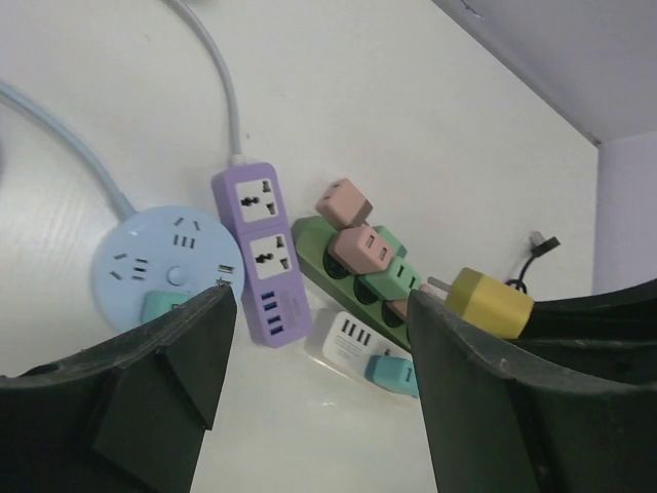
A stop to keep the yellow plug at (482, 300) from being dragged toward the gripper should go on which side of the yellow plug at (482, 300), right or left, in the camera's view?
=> Left.
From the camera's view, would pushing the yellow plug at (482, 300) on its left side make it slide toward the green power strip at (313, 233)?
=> No.
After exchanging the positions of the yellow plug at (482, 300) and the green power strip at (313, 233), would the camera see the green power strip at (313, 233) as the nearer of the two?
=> Yes.
